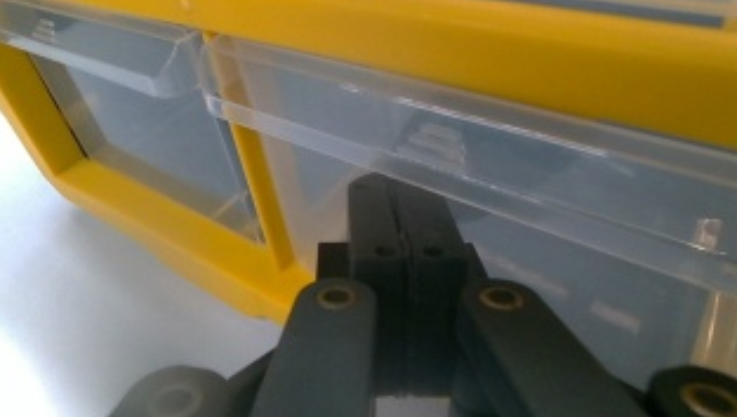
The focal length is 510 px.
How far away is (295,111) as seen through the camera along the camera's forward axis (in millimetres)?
112

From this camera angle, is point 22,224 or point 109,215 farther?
point 22,224

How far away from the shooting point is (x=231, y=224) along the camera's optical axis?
0.179 metres

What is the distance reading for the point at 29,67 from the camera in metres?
0.190

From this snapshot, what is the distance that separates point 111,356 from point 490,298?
153mm

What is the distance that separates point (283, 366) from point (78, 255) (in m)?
0.192

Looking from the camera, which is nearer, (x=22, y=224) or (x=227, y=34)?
(x=227, y=34)

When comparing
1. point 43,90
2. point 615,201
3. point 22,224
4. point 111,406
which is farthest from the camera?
point 22,224

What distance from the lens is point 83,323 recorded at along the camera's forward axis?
0.188m

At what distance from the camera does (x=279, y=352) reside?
62mm

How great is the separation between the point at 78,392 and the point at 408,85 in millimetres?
154

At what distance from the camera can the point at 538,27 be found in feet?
0.231

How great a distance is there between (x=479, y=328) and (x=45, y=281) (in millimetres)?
201

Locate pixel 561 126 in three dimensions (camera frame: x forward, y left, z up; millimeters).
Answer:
(68, -25, 11)

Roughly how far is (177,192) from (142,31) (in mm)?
83

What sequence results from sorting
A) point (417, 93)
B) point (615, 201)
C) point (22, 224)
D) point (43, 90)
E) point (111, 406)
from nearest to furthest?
point (615, 201) → point (417, 93) → point (111, 406) → point (43, 90) → point (22, 224)

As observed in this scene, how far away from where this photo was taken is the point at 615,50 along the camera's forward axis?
2.61 inches

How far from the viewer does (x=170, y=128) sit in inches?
6.73

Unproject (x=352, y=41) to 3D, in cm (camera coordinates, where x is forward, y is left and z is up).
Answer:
(8.7, 0.3, 2.9)

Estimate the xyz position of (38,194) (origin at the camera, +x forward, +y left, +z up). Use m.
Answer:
(0.246, 0.164, 0.007)

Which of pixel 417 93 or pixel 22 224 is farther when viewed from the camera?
pixel 22 224

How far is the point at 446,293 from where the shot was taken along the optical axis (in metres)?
0.080

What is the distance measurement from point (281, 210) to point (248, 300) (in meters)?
0.038
